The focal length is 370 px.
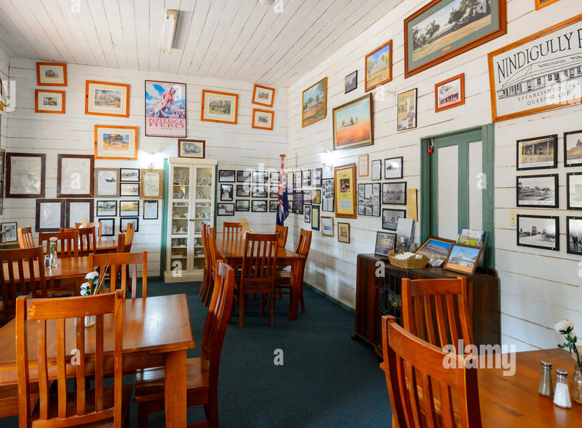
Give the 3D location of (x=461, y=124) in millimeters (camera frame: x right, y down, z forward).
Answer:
(1496, -790, 3271)

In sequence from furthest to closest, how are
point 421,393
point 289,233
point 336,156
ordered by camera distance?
1. point 289,233
2. point 336,156
3. point 421,393

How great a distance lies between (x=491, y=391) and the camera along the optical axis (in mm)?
1415

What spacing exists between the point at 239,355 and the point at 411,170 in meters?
2.56

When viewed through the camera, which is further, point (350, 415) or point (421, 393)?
point (350, 415)

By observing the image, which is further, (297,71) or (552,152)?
(297,71)

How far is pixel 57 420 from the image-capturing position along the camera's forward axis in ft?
4.81

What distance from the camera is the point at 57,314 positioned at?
1349 millimetres

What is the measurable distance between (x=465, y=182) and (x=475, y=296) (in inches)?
39.8

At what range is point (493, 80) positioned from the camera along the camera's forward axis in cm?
294

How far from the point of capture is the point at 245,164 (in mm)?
6884

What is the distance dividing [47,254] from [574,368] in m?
4.34

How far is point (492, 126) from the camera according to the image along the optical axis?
2.97 metres

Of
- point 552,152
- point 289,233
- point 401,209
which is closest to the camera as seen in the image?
point 552,152

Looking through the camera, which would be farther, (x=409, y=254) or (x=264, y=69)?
(x=264, y=69)

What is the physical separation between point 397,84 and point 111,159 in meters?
4.71

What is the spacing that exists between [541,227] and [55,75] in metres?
6.83

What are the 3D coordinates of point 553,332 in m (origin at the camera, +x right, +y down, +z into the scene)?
(1.76, 0.80, 2.53)

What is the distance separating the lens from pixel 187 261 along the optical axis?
21.1 ft

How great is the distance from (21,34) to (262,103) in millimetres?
3775

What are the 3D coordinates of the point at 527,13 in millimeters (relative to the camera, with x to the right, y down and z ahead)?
(1713, -1459, 2717)

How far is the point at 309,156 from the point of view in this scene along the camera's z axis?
6.31m

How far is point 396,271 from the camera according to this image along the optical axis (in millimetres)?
3311
